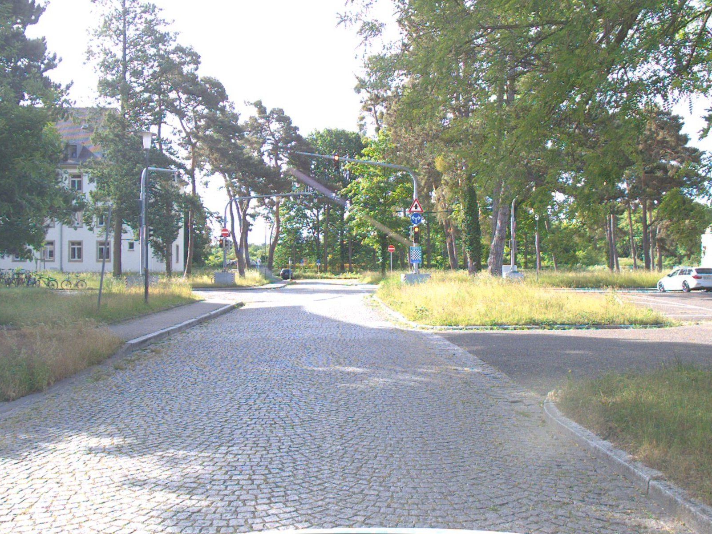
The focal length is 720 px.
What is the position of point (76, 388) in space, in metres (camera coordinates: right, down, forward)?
(-3.76, 1.56, 9.67)

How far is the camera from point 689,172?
9.36 metres

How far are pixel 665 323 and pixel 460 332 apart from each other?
19.8ft

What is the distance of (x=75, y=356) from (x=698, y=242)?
903 cm

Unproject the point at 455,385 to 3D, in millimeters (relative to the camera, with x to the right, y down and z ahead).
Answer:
(1329, 1500, 9579)

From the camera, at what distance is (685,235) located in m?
9.27

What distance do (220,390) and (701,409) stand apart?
5341 millimetres

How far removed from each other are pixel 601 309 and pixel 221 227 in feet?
138

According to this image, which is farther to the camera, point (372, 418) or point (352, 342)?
point (352, 342)

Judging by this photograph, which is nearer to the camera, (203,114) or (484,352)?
(484,352)

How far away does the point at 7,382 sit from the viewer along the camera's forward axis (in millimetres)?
9116

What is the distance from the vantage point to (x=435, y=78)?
803 cm

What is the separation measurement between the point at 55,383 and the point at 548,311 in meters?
13.9

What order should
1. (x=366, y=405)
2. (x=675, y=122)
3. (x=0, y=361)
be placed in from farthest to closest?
(x=675, y=122) > (x=0, y=361) > (x=366, y=405)

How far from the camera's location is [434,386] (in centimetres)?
931

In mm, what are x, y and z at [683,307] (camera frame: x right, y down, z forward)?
(11199, 1311, 24626)

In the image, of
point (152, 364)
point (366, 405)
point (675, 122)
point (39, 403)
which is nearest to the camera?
point (366, 405)

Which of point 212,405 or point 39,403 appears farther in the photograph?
point 39,403

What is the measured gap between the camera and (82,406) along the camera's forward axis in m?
8.30

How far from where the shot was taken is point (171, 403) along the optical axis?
8111 mm

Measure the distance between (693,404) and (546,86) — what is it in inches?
140

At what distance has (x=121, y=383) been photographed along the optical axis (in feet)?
32.5

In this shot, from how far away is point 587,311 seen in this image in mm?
19353
